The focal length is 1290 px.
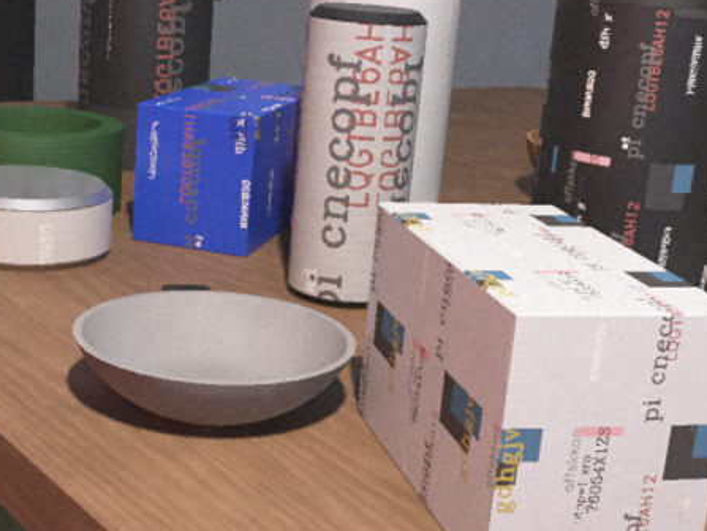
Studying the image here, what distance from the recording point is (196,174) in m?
0.653

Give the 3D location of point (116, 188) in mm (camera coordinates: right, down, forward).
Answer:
(-134, -43, 718)

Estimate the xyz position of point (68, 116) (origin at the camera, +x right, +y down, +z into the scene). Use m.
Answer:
(-0.168, -0.089, 0.752)

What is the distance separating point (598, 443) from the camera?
1.165ft

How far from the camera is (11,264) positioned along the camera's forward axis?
1.950 feet

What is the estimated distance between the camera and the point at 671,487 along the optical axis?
0.366 metres

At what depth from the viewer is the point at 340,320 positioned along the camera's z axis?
1.880 feet

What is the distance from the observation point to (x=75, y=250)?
1.988ft

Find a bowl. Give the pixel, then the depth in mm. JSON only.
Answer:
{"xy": [212, 353], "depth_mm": 497}

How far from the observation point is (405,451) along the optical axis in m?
0.419

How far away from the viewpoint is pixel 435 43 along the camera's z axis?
2.064ft

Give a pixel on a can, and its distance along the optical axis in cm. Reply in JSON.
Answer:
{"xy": [24, 217], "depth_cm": 58.9}

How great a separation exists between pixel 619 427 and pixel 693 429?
0.023 meters
